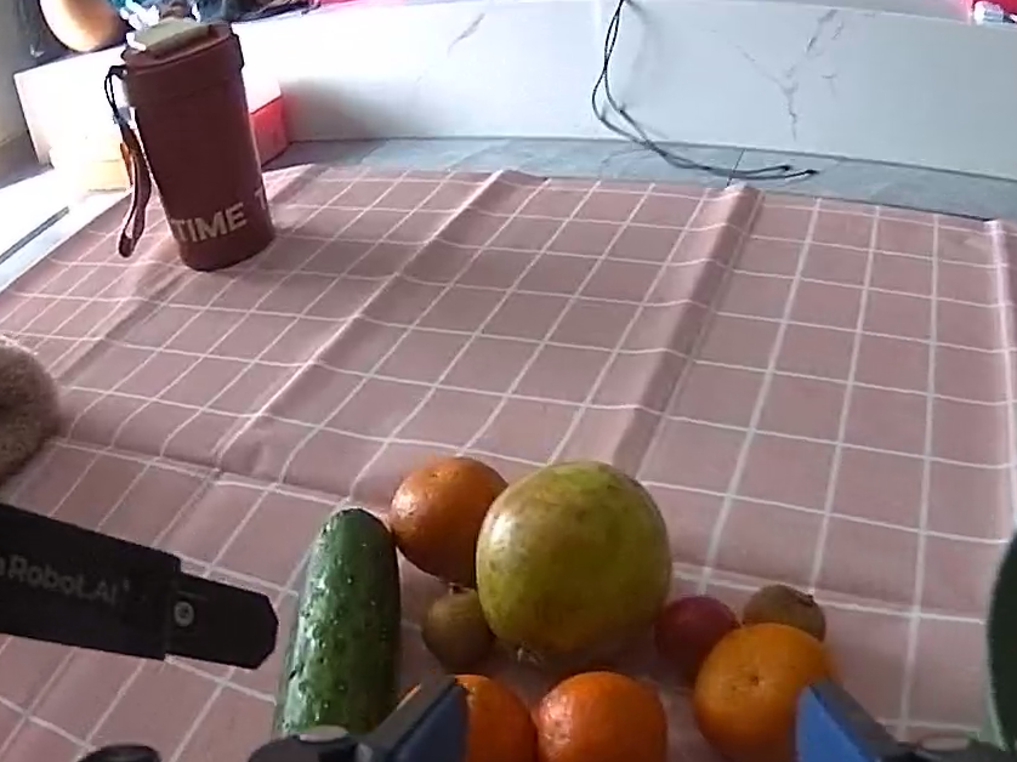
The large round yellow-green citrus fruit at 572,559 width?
6 cm
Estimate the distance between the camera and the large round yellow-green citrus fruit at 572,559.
27 cm
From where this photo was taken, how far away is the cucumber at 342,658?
26 cm
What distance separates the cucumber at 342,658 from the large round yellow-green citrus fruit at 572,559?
8 cm
